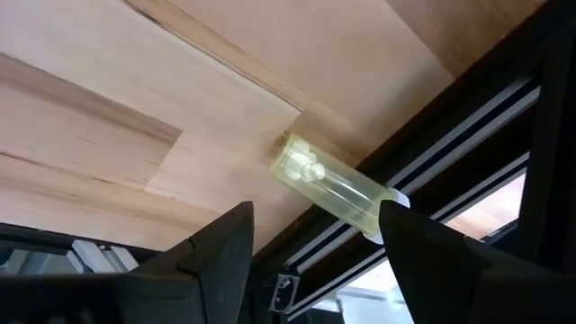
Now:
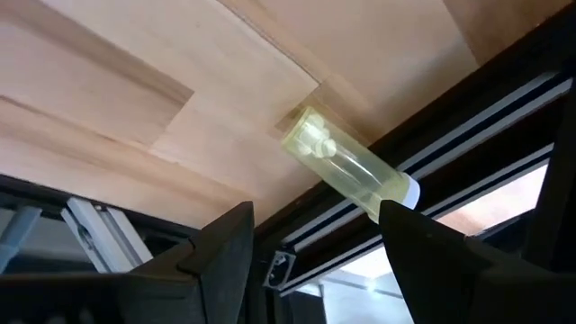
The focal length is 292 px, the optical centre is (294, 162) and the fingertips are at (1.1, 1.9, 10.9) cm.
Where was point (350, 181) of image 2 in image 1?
[341, 202]
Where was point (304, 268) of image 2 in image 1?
[309, 289]
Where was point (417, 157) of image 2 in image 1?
[404, 172]
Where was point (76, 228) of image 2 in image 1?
[82, 269]
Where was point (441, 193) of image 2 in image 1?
[431, 206]
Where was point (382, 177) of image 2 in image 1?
[372, 195]
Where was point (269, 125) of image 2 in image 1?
[259, 154]
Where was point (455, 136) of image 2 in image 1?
[438, 149]
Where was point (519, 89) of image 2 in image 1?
[492, 100]
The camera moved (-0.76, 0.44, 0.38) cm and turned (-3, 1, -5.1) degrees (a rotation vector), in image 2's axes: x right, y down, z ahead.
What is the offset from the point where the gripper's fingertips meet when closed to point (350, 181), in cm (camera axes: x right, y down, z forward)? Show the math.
In image 1: (341, 202)
Lens distortion: small
Without the rotation = (341, 202) rotated by (3, -1, 5.1) degrees = (332, 190)
Disparity in x = 332 − 350 = -18 px
Pixels from centre = 332 − 294 = 38 px
Depth = (focal length × move right − pixels from centre × move ahead) / disparity = (292 × (-0.76) − 38 × 0.38) / (-18) = (-221.92 − 14.44) / (-18) = -236.36 / (-18) = 13.1 cm
Right of the camera = (x − centre x) × depth / focal length = (350 − 294) × 13.1 / 292 = 2.5 cm
Down from the camera = (y − centre y) × depth / focal length = (181 − 162) × 13.1 / 292 = 0.9 cm
From the fingertips = (right, down, depth) − fingertips = (2.5, 0.9, 13.1) − (1.1, 1.9, 10.9) = (1.4, -1.0, 2.2) cm
Between the fingers? no
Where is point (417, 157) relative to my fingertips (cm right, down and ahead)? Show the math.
In image 1: (404, 172)
Lens distortion: small
Without the rotation = (404, 172) rotated by (3, -1, 5.1) degrees = (397, 166)
Disparity in x = 397 − 417 = -20 px
Pixels from centre = 397 − 294 = 103 px
Depth = (focal length × move right − pixels from centre × move ahead) / disparity = (292 × (-0.76) − 103 × 0.38) / (-20) = (-221.92 − 39.14) / (-20) = -261.06 / (-20) = 13.1 cm
Right of the camera = (x − centre x) × depth / focal length = (417 − 294) × 13.1 / 292 = 5.5 cm
Down from the camera = (y − centre y) × depth / focal length = (157 − 162) × 13.1 / 292 = -0.2 cm
From the fingertips = (right, down, depth) − fingertips = (5.5, -0.2, 13.1) − (1.1, 1.9, 10.9) = (4.4, -2.1, 2.2) cm
Between the fingers? no
